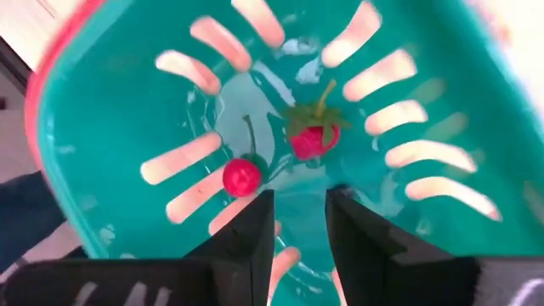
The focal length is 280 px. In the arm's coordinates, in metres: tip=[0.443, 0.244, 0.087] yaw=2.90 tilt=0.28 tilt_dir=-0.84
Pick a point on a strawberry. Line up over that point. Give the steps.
Strawberry: at (314, 135)
Going straight down, the gripper lands at: (321, 155)
Gap right in the image: about -0.003 m
Gap up in the image: about 0.018 m
Image right, in the arm's axes = (cos(yaw), sin(yaw)) = (cos(2.90), sin(2.90)) = (-0.971, 0.239)
Image up, in the arm's axes = (-sin(yaw), cos(yaw)) = (-0.239, -0.971)
Move = gap right * image right + gap up * image up = -0.003 * (-0.971, 0.239) + 0.018 * (-0.239, -0.971) = (-0.001, -0.018) m
Target = tip + move = (0.443, 0.244) + (-0.001, -0.018) = (0.442, 0.226) m
Distance to move = sqrt((-0.001)^2 + (-0.018)^2) = 0.018 m
Lined up already (within 0.02 m)? 0.018 < 0.02, so yes
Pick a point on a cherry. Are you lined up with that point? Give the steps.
Cherry: at (242, 175)
Going straight down, the gripper lands at: (321, 155)
Gap right in the image: about -0.051 m
Gap up in the image: about -0.011 m
Image right, in the arm's axes = (cos(yaw), sin(yaw)) = (cos(2.90), sin(2.90)) = (-0.971, 0.239)
Image up, in the arm's axes = (-sin(yaw), cos(yaw)) = (-0.239, -0.971)
Move = gap right * image right + gap up * image up = -0.051 * (-0.971, 0.239) + (-0.011) * (-0.239, -0.971) = (0.052, -0.002) m
Target = tip + move = (0.443, 0.244) + (0.052, -0.002) = (0.495, 0.242) m
Distance to move = sqrt(0.052^2 + (-0.002)^2) = 0.052 m
Lined up (within 0.02 m)? 0.052 >= 0.02, so no
